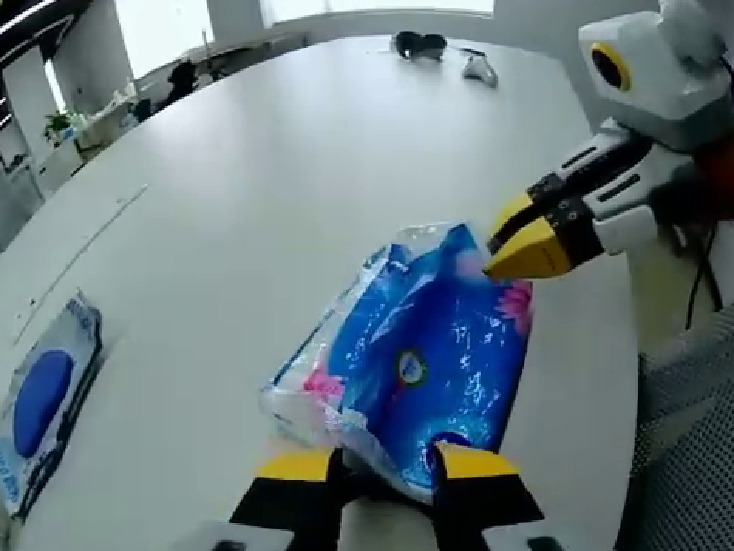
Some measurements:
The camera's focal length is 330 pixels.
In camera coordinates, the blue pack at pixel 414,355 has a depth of 145 mm.
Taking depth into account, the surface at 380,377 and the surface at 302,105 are 522 mm apart.
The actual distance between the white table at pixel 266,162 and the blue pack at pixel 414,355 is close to 306 mm.
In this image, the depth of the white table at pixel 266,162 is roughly 358 mm.
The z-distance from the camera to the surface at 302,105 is 509 mm.
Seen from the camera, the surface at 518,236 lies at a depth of 160 mm.
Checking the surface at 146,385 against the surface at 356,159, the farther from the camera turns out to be the surface at 356,159.
